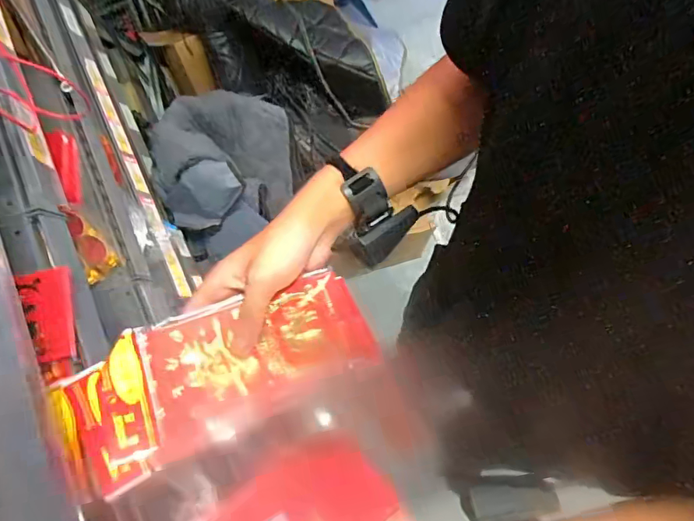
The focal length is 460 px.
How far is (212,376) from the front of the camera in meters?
0.367

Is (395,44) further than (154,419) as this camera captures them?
Yes

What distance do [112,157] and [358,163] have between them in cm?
69.3

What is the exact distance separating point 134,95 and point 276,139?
614 millimetres

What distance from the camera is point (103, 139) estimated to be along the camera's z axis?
0.918 m

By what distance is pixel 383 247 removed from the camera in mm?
438

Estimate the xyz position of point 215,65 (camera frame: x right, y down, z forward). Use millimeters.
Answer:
(-374, -552, 1318)

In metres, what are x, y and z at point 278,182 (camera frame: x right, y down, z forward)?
(-0.182, -0.208, 1.231)

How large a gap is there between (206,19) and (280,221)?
1179 millimetres

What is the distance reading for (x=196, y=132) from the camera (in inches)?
48.73

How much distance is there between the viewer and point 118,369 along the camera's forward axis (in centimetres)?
35.8

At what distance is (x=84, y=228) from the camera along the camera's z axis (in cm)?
67.9

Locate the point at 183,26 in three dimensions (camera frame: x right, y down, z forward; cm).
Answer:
(-47.3, -67.7, 134.1)

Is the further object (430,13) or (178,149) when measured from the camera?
(430,13)

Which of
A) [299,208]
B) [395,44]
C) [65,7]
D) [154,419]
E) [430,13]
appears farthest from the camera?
[430,13]

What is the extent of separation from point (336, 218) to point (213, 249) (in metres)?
0.820

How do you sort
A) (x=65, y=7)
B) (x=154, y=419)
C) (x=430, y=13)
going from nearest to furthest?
(x=154, y=419)
(x=65, y=7)
(x=430, y=13)

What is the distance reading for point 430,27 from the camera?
203.8cm

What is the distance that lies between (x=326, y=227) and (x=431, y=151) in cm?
12.1

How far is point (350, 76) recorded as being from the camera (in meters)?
1.254

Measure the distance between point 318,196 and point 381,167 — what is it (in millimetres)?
71

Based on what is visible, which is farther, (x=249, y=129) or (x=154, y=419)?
(x=249, y=129)

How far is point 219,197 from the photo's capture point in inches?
43.35
